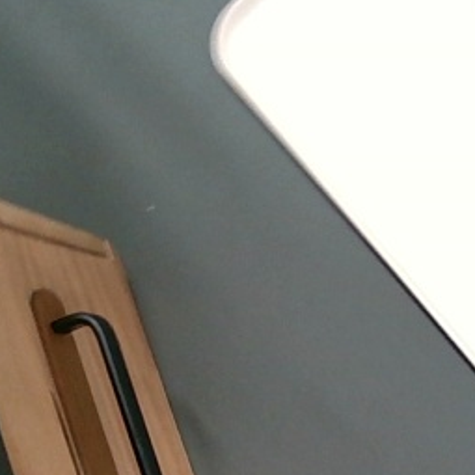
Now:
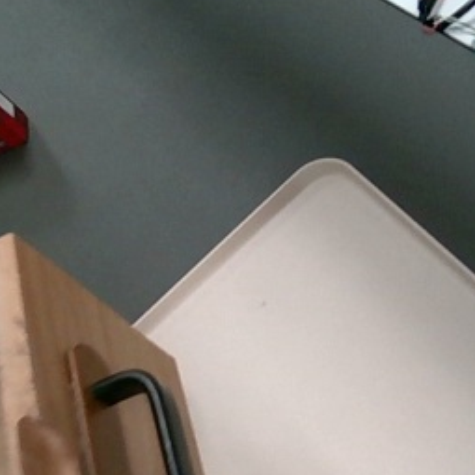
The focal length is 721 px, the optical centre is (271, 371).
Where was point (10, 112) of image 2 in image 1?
out of view
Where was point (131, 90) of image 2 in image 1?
out of view
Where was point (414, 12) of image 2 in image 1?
out of view
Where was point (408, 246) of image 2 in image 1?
out of view
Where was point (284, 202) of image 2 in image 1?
out of view
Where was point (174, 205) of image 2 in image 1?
out of view
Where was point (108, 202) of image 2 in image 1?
out of view
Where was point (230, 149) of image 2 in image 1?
out of view
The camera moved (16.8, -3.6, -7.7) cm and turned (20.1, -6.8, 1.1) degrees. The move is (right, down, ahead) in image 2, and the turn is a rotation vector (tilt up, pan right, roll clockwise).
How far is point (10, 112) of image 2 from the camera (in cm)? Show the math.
Same point in image 1: out of view, so can't triangulate
Estimated depth ≈ 73.8 cm
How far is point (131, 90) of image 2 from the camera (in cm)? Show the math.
Same point in image 1: out of view, so can't triangulate
Estimated depth ≈ 73.3 cm
